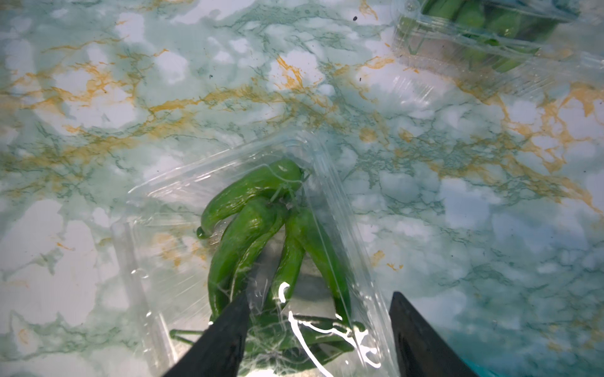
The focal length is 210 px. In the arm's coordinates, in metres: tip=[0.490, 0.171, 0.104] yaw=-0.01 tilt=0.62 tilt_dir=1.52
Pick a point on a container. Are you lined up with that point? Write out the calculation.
Container: at (164, 258)
Where the gripper would land if lowered vertically: (310, 264)
Error right in the image: about -0.125 m
Error up in the image: about 0.004 m
Image right, in the arm's axes = (cos(yaw), sin(yaw)) = (cos(-0.01), sin(-0.01)) = (1.000, -0.010)
Image up, in the arm's axes = (-sin(yaw), cos(yaw)) = (0.010, 1.000)
Move = error right * image right + error up * image up = -0.125 * (1.000, -0.010) + 0.004 * (0.010, 1.000) = (-0.125, 0.005) m
Target = tip + move = (0.490, 0.171) + (-0.125, 0.005) = (0.365, 0.176) m
Distance to move = sqrt((-0.125)^2 + 0.005^2) = 0.125 m
Lined up (within 0.02 m)? 0.125 >= 0.02, so no
